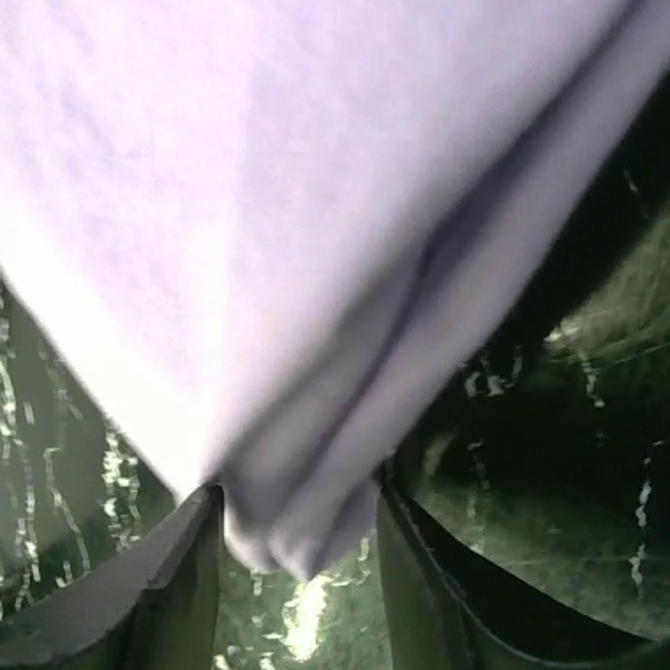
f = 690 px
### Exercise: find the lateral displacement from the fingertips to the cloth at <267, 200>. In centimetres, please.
0.5 cm to the left

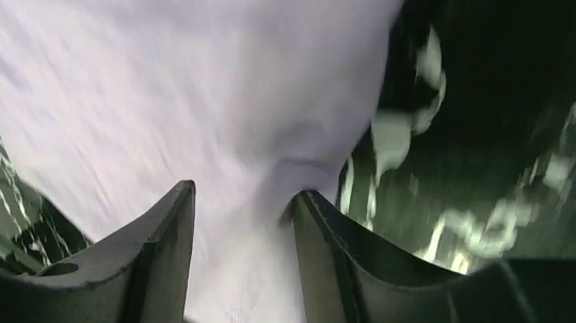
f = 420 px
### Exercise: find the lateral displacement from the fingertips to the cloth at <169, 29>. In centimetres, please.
2.9 cm to the left

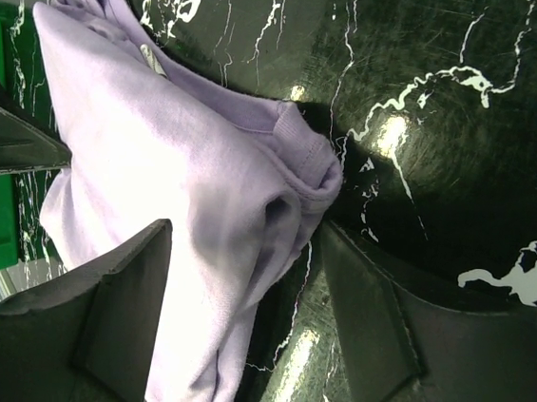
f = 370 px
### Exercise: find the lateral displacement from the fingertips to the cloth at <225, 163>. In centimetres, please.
0.7 cm to the left

